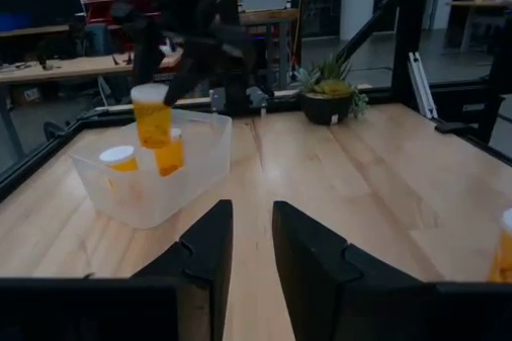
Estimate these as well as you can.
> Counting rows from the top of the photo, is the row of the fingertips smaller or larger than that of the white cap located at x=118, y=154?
Larger
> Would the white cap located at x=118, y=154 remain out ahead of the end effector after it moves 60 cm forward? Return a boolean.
False
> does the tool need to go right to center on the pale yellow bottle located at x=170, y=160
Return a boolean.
False
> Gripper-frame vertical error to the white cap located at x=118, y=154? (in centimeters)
7.9 cm down
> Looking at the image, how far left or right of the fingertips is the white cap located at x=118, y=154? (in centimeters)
15.3 cm to the left
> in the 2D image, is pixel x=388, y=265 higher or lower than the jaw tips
Lower
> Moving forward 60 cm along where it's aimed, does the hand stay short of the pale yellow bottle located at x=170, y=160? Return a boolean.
False
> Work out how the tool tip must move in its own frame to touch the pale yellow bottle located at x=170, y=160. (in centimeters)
8.5 cm to the left, 8.4 cm down, 29.5 cm forward
